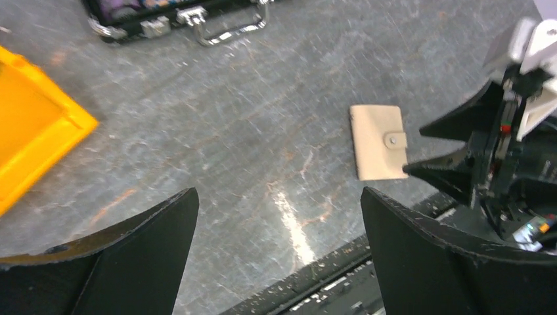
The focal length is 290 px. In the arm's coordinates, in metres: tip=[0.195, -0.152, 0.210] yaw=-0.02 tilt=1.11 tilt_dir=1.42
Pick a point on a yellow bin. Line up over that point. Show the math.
Yellow bin: pixel (43, 137)
Spot straight below the gripper: (236, 207)
Offset right in the picture ≈ -0.184 m
Offset up in the picture ≈ 0.059 m
Picture right, in the arm's axes = (cos(yaw), sin(yaw)) = (cos(-0.02), sin(-0.02)) = (1.000, -0.020)
Picture up, in the arm's axes = (-sin(yaw), cos(yaw)) = (0.020, 1.000)
Move = offset right × picture right + offset up × picture up = -0.184 × (1.000, -0.020) + 0.059 × (0.020, 1.000) = (-0.183, 0.063) m
Target = tip + move = (0.195, -0.152) + (-0.183, 0.063) = (0.012, -0.089) m
Length of the move = √((-0.183)² + 0.063²) = 0.194 m
Already lined up (within 0.02 m)? 0.194 ≥ 0.02, so no
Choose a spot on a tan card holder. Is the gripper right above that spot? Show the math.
Tan card holder: pixel (378, 130)
Spot straight below the gripper: (236, 207)
Offset right in the picture ≈ 0.199 m
Offset up in the picture ≈ 0.112 m
Picture right, in the arm's axes = (cos(yaw), sin(yaw)) = (cos(-0.02), sin(-0.02)) = (1.000, -0.020)
Picture up, in the arm's axes = (-sin(yaw), cos(yaw)) = (0.020, 1.000)
Move = offset right × picture right + offset up × picture up = 0.199 × (1.000, -0.020) + 0.112 × (0.020, 1.000) = (0.201, 0.108) m
Target = tip + move = (0.195, -0.152) + (0.201, 0.108) = (0.396, -0.044) m
Length of the move = √(0.201² + 0.108²) = 0.228 m
Lined up (within 0.02 m)? 0.228 ≥ 0.02, so no
